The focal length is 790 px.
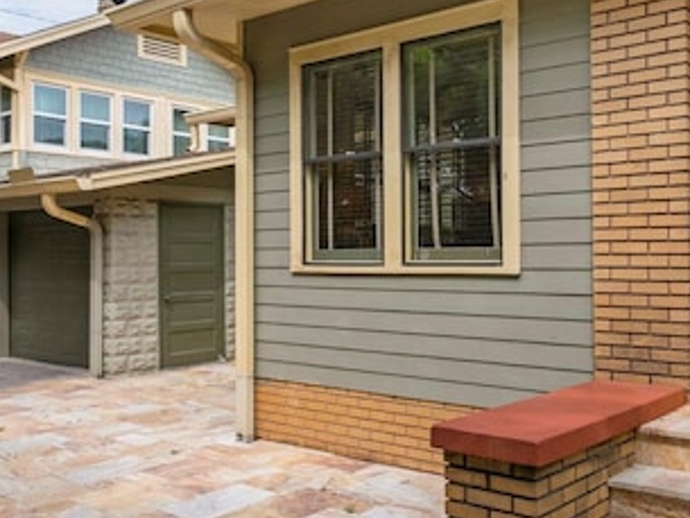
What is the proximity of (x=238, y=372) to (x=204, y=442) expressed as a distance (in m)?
0.52

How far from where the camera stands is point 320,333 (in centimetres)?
502

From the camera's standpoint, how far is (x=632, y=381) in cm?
347

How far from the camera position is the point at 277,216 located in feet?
17.2

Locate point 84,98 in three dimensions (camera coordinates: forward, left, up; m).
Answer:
(12.41, 3.87, 2.42)

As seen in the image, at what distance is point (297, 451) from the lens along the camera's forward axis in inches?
199

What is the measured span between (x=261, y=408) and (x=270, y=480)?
0.97 m

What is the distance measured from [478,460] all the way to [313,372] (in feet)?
8.23

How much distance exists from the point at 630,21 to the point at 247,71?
269 centimetres

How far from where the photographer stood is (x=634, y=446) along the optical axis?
9.84 ft

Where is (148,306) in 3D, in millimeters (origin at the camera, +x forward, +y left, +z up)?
(8966, 2125, -518)

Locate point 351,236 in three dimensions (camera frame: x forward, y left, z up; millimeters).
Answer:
(4888, -52, 139)

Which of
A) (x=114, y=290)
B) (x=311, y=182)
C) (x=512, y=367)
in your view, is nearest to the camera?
(x=512, y=367)

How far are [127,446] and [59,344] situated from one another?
4.77 m

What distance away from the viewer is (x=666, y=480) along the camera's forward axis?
2787 millimetres

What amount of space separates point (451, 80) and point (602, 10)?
3.26ft

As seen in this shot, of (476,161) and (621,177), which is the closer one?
(621,177)

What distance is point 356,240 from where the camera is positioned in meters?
4.86

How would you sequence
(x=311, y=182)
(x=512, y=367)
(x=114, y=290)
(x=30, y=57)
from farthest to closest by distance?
(x=30, y=57), (x=114, y=290), (x=311, y=182), (x=512, y=367)

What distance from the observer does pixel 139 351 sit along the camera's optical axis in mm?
8924

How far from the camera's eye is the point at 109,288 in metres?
8.71

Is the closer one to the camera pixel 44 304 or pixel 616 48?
pixel 616 48

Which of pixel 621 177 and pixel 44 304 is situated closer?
pixel 621 177
